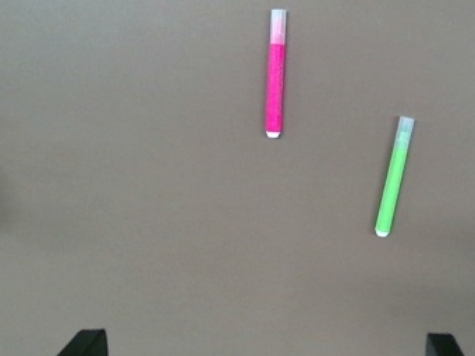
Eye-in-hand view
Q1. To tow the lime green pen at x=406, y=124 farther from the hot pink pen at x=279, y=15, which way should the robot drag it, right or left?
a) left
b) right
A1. b)

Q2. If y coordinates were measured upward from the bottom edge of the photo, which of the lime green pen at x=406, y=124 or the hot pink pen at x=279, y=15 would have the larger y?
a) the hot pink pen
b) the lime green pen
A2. a)

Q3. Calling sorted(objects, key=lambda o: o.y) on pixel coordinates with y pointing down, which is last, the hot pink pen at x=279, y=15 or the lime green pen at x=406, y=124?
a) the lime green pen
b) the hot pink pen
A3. a)

